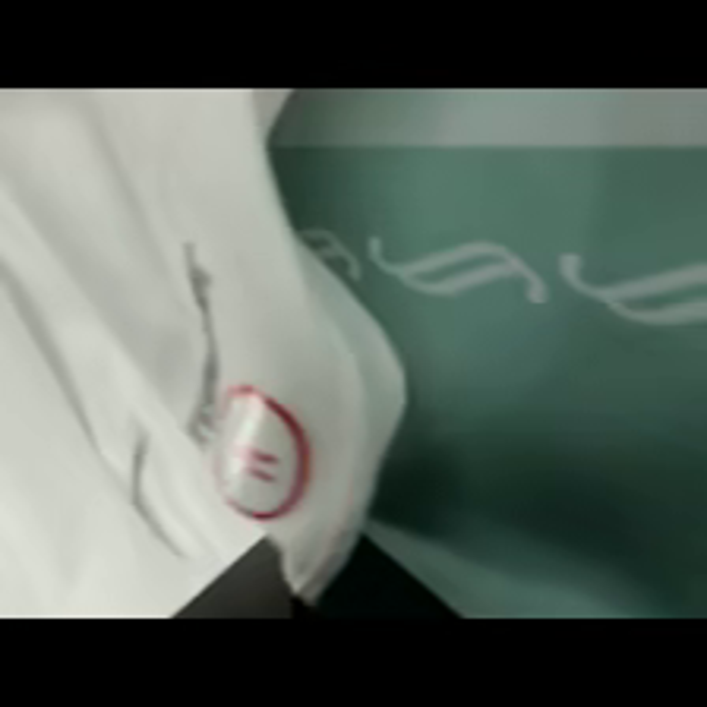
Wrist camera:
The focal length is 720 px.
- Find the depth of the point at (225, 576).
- 5.9 in
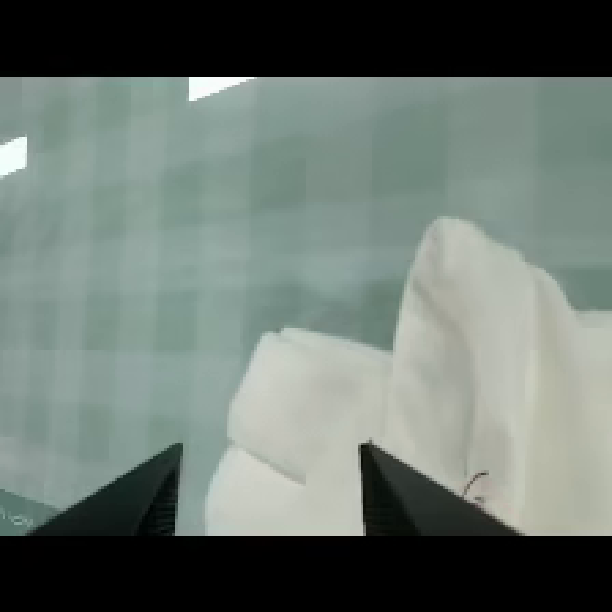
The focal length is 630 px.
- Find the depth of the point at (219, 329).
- 14.8 in
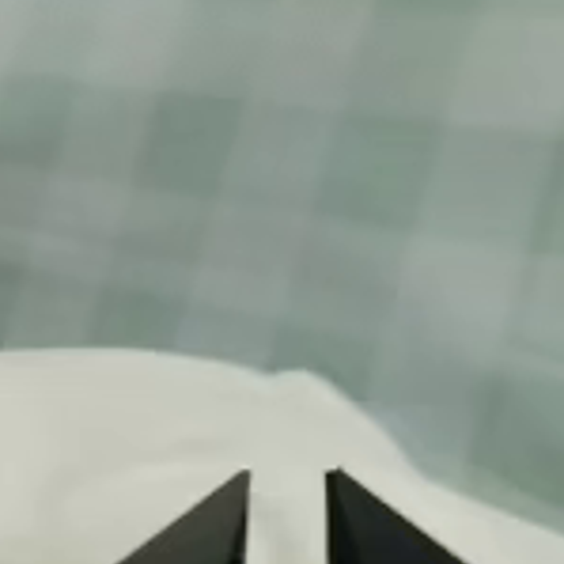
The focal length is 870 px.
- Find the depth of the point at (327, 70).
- 13.0 in
